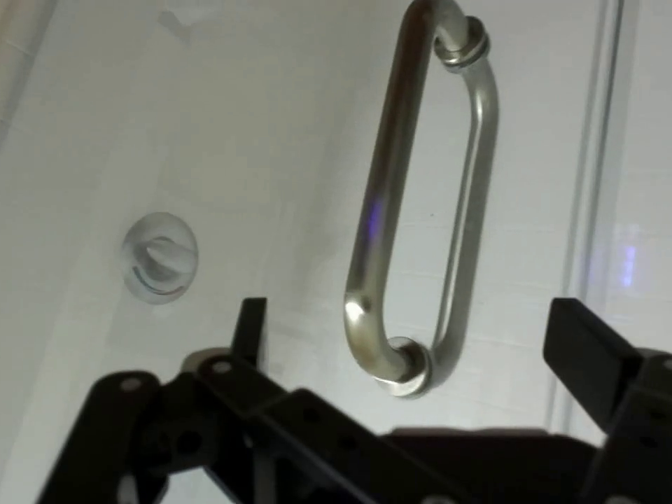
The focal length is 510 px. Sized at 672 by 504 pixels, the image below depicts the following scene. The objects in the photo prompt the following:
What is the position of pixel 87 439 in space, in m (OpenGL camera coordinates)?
(-0.044, -0.033, -0.089)

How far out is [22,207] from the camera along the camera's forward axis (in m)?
0.75

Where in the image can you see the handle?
[386,168]

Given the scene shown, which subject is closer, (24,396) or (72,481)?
(72,481)

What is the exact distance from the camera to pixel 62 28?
75.4cm

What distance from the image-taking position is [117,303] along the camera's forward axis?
0.87 meters

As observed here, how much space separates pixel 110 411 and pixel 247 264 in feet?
3.04

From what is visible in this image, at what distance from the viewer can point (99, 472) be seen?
0.270 feet

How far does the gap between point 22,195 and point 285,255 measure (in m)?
0.48

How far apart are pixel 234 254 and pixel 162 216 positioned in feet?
0.51

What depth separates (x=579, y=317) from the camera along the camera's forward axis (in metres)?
0.14

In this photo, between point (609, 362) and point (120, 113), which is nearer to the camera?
point (609, 362)

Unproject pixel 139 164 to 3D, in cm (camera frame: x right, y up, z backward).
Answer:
(-33.6, 14.9, -86.7)

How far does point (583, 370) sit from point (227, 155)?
87.4 centimetres

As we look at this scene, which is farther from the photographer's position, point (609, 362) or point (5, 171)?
point (5, 171)

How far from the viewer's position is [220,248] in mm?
980

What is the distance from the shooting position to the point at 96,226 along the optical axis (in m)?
0.83

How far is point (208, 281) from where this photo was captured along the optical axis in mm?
979
